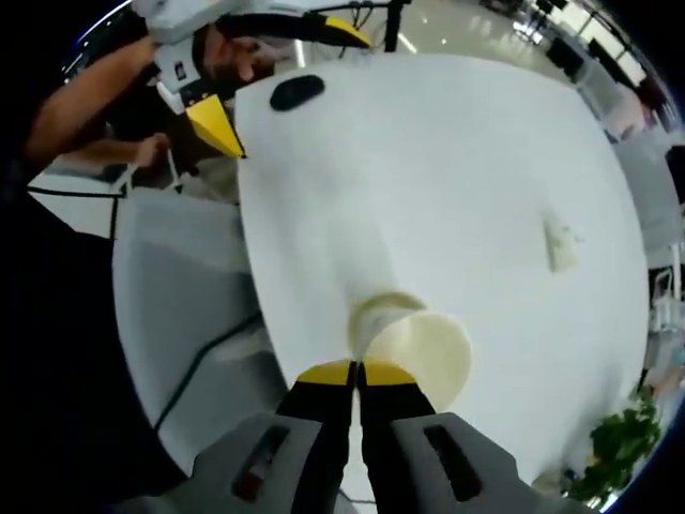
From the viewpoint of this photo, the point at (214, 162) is 101.6 centimeters away.
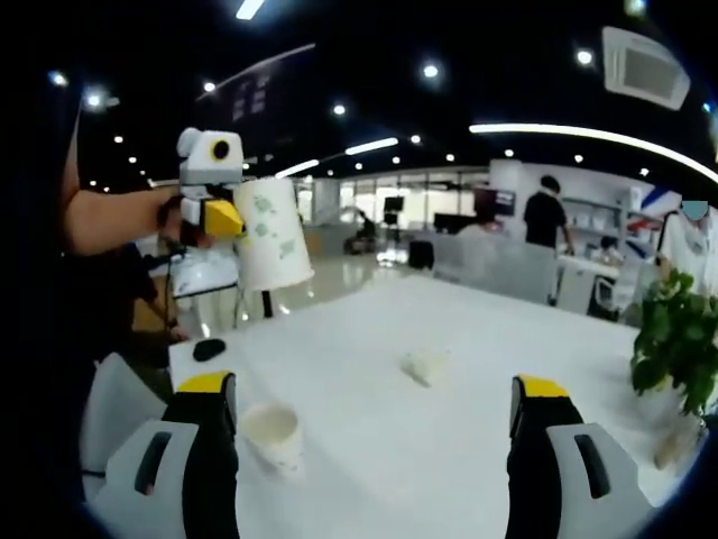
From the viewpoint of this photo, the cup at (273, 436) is 20.2 centimeters away.
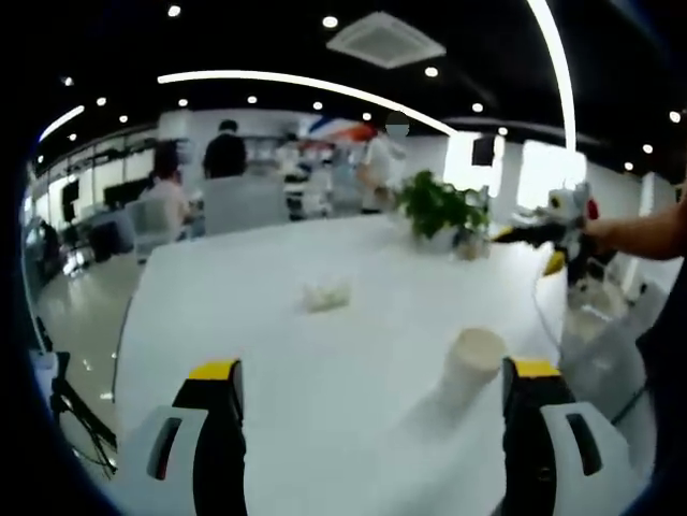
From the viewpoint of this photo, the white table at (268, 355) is 33.2 centimeters away.
